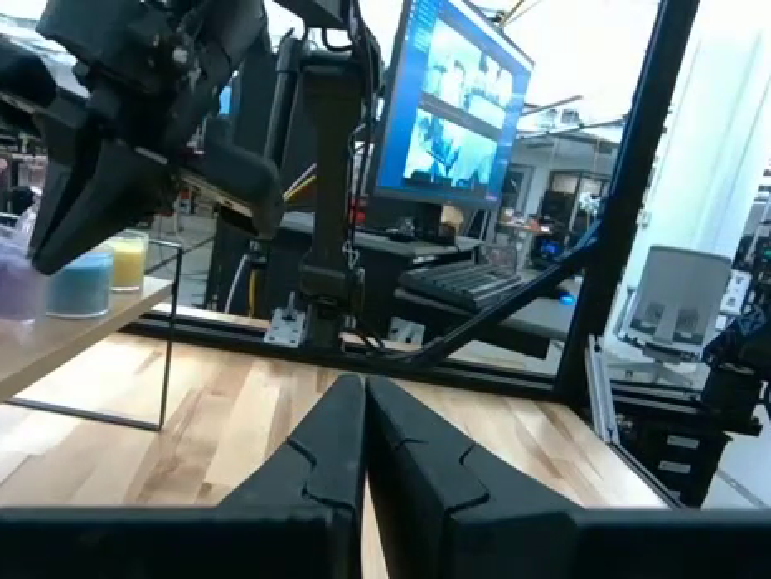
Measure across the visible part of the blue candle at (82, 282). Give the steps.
Real size ≈ 3.8 cm
Edge pixels: (50, 282), (110, 282)
Size in the image = 110 - 50 = 60 px
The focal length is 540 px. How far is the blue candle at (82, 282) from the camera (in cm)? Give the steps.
Distance = focal length × real size / size in the image = 540 × 3.8 / 60 = 34.2 cm
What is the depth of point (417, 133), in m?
1.04
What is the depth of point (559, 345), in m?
0.88
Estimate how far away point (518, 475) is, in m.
0.07
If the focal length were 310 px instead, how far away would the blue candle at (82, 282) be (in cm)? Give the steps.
Distance = focal length × real size / size in the image = 310 × 3.8 / 60 = 19.6 cm
